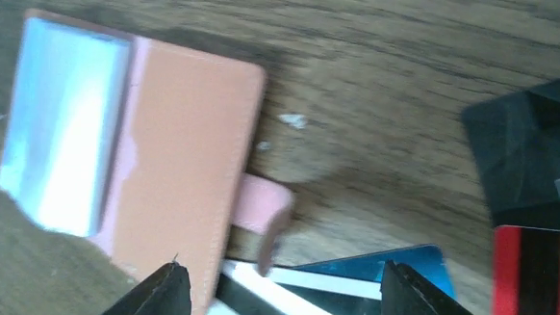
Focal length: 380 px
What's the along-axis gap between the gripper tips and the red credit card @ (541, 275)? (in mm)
13 millimeters

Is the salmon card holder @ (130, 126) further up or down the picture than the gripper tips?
Up

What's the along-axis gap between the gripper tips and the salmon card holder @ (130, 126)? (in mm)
83 millimeters

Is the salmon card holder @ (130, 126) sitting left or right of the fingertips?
Left

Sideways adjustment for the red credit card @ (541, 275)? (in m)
0.075 meters to the right

